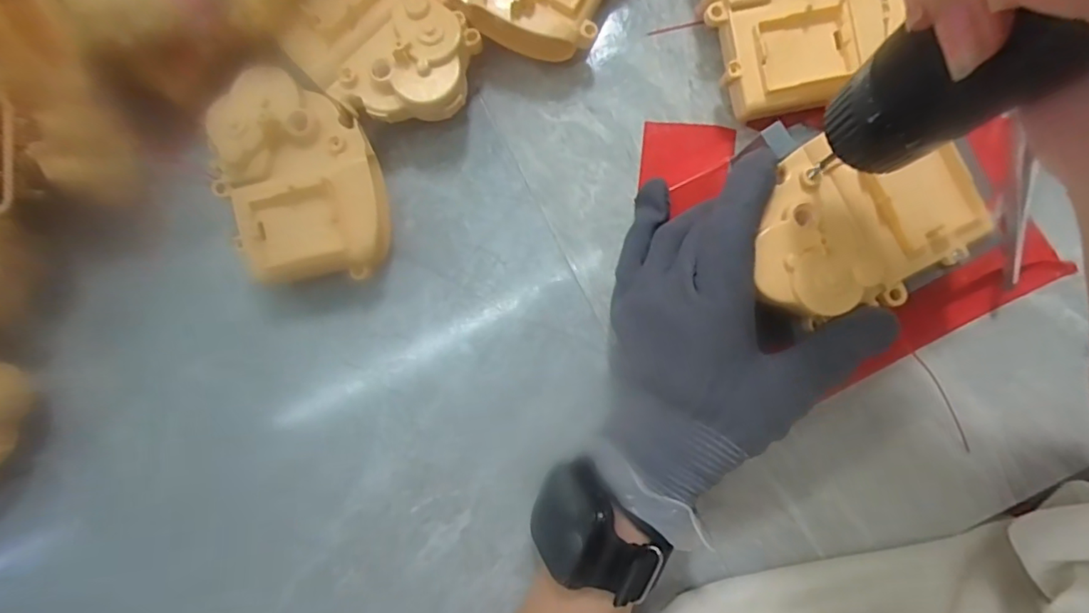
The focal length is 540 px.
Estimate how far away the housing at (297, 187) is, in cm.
26.8
